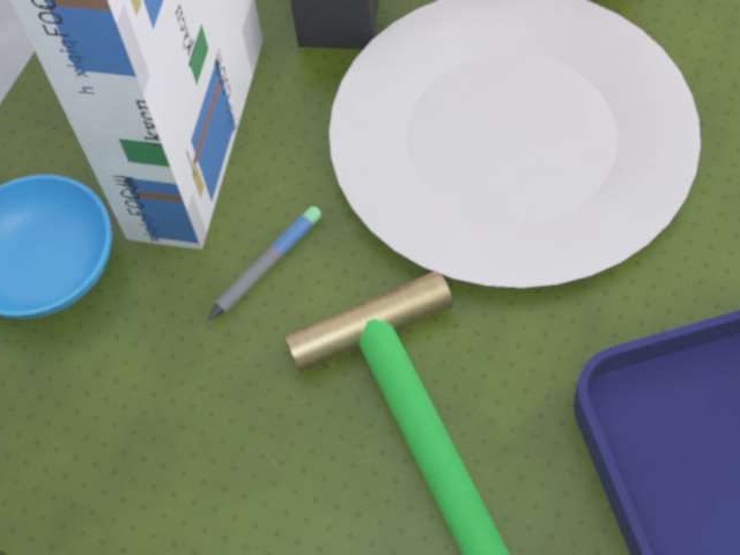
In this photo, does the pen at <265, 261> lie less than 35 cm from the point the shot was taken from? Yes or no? no
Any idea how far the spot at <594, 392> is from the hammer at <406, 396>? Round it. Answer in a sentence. Measured in 3D, the distance from the spot at <594, 392> to the hammer at <406, 396> is 12 cm.
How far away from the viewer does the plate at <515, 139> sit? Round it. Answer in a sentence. The camera is separated from the plate at <515, 139> by 81 cm.
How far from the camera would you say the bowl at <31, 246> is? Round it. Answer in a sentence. The depth at the bowl at <31, 246> is 79 cm.
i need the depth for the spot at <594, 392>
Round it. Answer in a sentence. The camera's distance to the spot at <594, 392> comes out to 71 cm.
